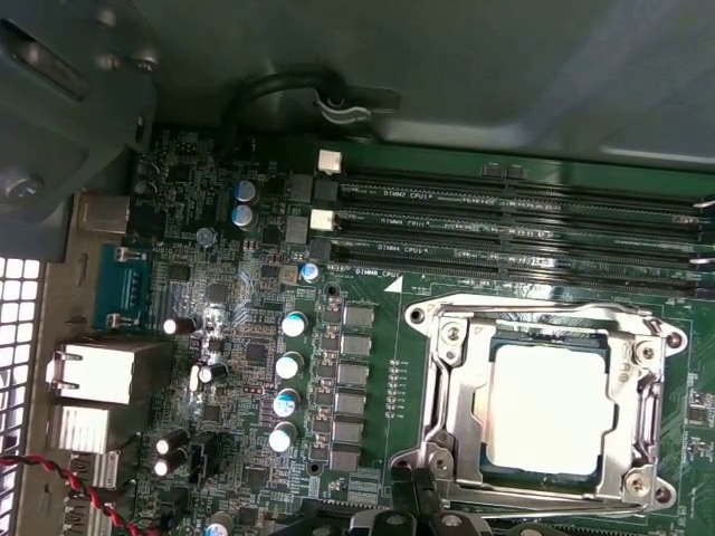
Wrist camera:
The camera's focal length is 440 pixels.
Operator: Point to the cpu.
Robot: (549,405)
